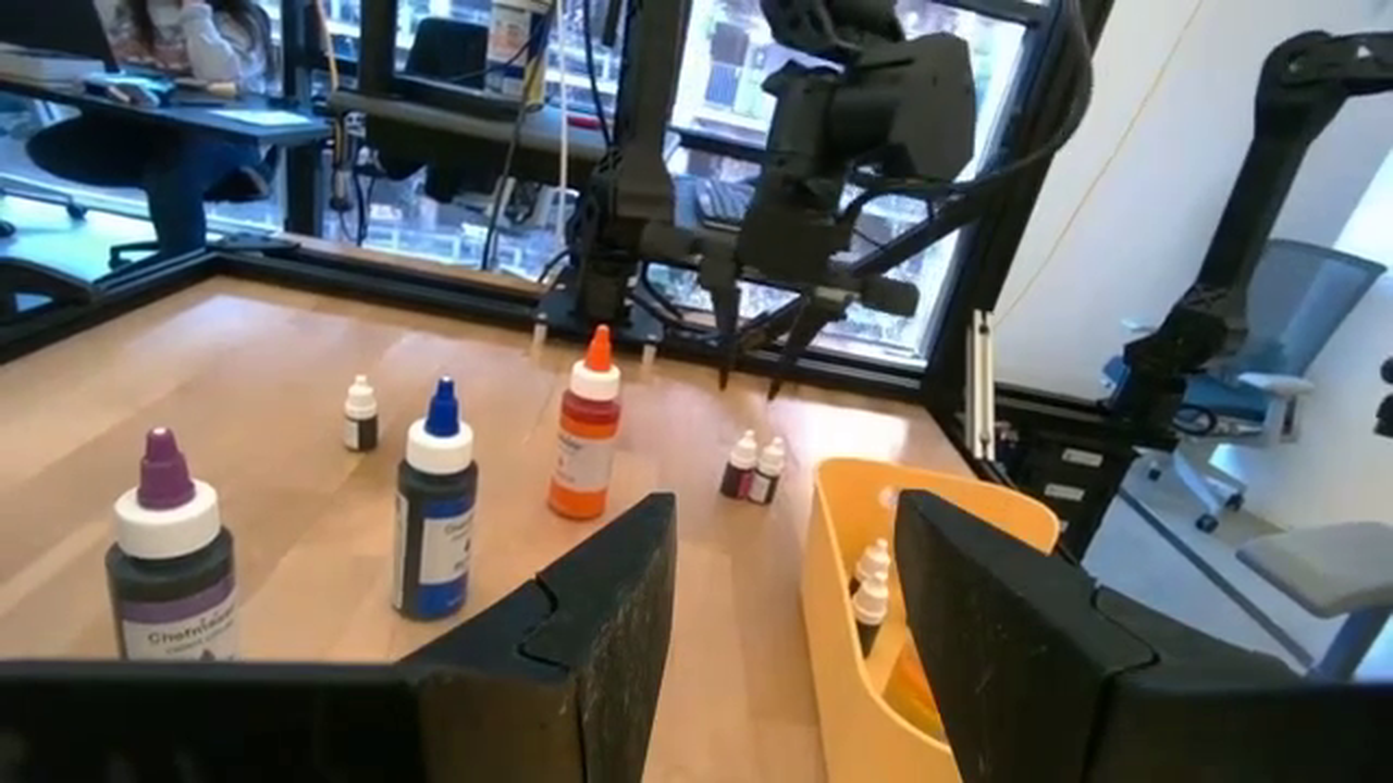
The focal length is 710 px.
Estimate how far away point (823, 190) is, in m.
0.438
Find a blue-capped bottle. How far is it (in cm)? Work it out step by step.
Location: (438, 475)
Opposite edges: (399, 496), (473, 500)
Size in the image = sqrt((473 - 399)^2 + (500 - 496)^2) = 74 px
Actual size: about 3.2 cm
Distance from the camera = focal length * actual size / size in the image = 710 * 3.2 / 74 = 30.7 cm
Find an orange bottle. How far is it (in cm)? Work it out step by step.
Location: (577, 490)
Opposite edges: (575, 519), (603, 327)
Size in the image = sqrt((603 - 575)^2 + (519 - 327)^2) = 194 px
Actual size: about 12.0 cm
Distance from the camera = focal length * actual size / size in the image = 710 * 12.0 / 194 = 43.9 cm
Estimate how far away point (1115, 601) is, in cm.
6.9
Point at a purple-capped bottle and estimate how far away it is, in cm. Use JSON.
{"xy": [170, 577], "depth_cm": 23.0}
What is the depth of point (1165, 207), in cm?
293.9
